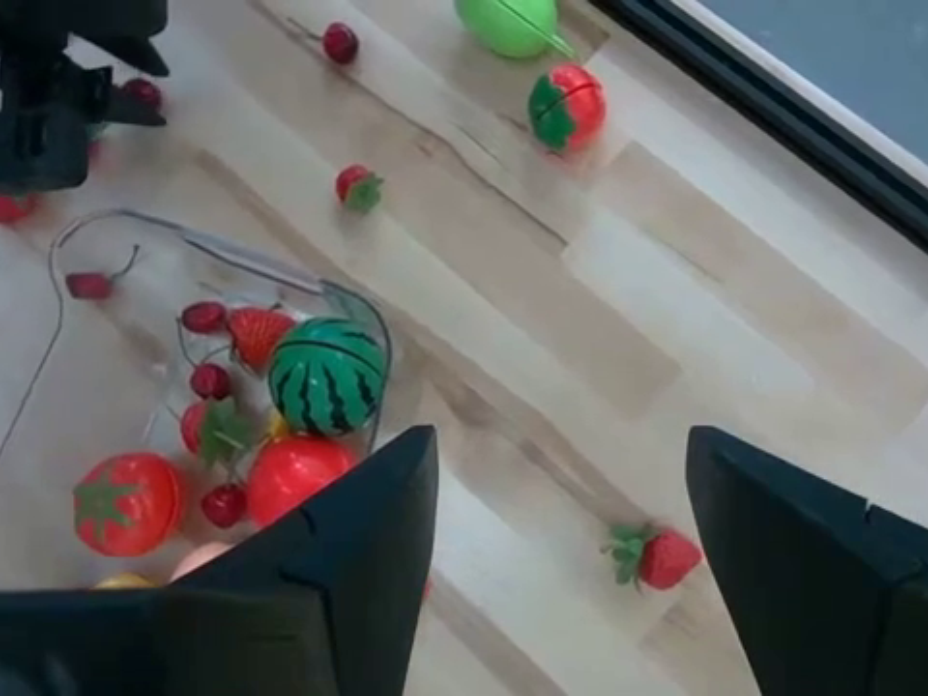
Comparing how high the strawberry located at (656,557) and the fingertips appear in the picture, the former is lower.
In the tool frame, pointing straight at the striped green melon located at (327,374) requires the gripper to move down.
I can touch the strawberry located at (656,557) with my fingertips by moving 0.059 metres to the right, 0.157 metres down and 0.165 metres forward.
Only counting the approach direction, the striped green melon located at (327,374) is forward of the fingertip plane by 0.187 metres.
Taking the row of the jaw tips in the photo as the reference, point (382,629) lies below it.
